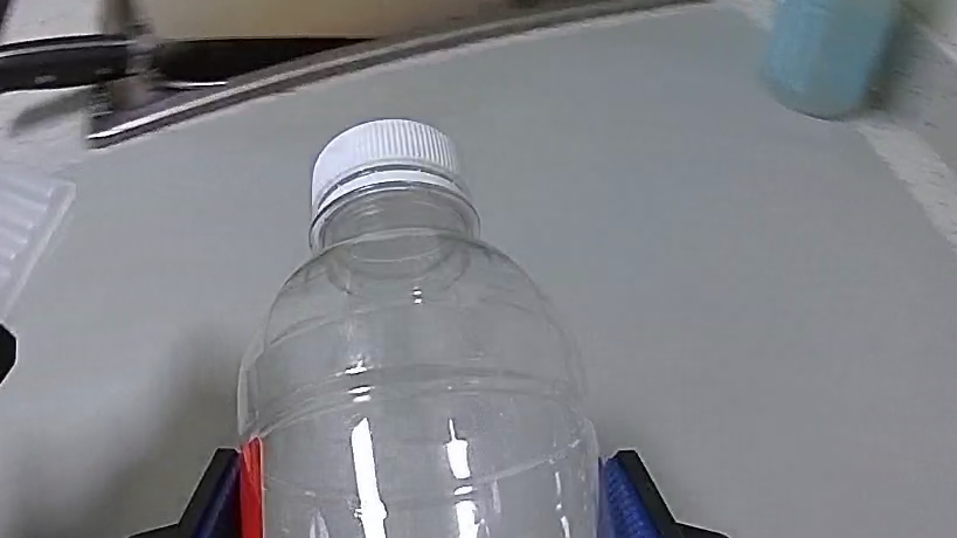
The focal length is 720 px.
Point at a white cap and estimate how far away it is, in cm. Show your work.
Pixel: (372, 154)
Opposite edges: (312, 177), (456, 153)
Size in the image = √((456 − 312)² + (177 − 153)²) = 146 px
Actual size ≈ 2.8 cm
Depth = focal length × actual size ÷ size in the image = 720 × 2.8 ÷ 146 = 13.8 cm
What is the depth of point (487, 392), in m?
0.099
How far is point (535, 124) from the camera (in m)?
0.357
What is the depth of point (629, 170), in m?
0.334
